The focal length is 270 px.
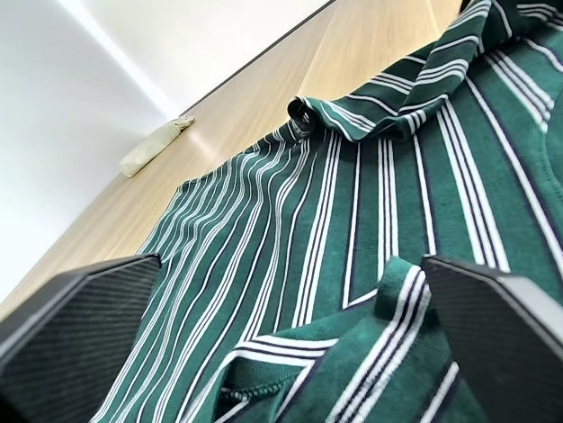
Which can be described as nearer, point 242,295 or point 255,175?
point 242,295

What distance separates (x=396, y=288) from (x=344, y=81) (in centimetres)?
27.9

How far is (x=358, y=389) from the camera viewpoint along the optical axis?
96 mm

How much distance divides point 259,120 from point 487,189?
34.4 centimetres

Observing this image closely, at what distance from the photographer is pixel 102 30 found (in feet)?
2.583

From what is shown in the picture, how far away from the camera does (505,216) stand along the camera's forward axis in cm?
11.5

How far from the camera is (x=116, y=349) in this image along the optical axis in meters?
0.067

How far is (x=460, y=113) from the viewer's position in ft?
0.562

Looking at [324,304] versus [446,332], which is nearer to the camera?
[446,332]

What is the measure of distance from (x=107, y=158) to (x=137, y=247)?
1.846ft

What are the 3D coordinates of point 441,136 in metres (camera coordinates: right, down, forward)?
(0.097, -0.045, 0.167)

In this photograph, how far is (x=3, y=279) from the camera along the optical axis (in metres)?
0.558

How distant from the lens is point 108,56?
834mm

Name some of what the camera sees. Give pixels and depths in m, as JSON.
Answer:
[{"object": "sleeve", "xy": [335, 374], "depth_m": 0.102}]

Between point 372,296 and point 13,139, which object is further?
point 13,139

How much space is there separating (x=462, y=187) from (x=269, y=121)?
0.299 m

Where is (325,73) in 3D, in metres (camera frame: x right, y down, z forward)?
(0.058, -0.184, 0.376)

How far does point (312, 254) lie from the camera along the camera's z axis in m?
0.163
